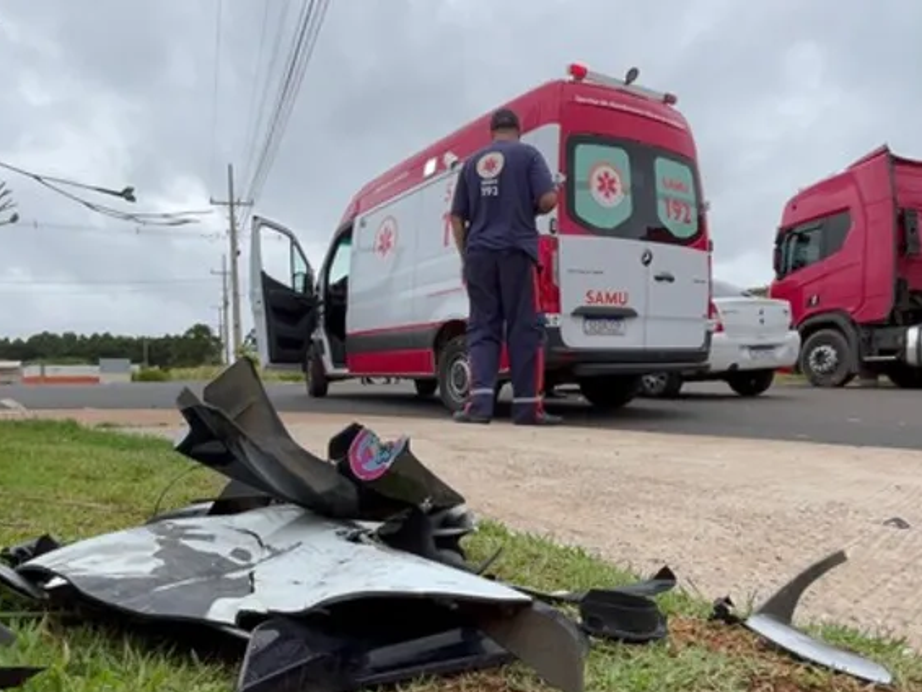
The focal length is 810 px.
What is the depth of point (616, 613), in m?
1.151
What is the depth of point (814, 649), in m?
1.168
